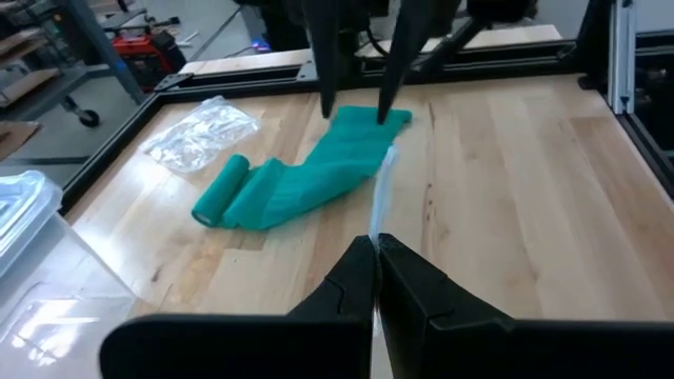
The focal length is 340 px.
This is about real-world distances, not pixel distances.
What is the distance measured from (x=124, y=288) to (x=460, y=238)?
34.4 cm

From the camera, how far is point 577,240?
31.9cm

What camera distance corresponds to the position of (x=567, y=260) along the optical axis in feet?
1.007

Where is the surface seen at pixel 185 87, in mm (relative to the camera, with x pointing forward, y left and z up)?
(660, 298, 203)

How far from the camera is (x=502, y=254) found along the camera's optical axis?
32.3 centimetres

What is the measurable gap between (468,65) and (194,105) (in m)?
0.488

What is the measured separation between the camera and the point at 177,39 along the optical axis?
319.7cm

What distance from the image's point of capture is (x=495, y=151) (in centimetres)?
42.0

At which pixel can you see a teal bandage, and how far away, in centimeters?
(305, 180), 40.4 centimeters

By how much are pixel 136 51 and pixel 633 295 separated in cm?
283.1

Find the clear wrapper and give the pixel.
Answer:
(378,223)

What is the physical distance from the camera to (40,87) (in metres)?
1.953

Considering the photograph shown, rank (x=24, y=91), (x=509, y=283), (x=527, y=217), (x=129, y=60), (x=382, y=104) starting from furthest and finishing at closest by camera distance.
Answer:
(x=129, y=60), (x=24, y=91), (x=527, y=217), (x=509, y=283), (x=382, y=104)

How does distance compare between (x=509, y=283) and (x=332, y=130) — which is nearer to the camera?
(x=509, y=283)

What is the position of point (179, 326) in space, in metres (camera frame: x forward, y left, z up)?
(0.035, 0.017, -0.014)

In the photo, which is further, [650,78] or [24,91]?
[24,91]

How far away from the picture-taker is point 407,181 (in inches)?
16.15

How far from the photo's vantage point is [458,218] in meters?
0.360

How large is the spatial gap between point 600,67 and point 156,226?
630mm
